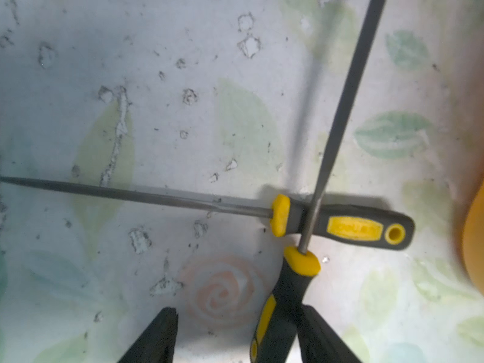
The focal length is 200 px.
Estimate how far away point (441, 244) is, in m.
0.098
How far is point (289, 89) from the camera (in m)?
0.084
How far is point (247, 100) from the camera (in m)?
0.084
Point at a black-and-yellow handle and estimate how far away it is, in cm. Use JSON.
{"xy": [274, 334], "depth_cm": 8.6}
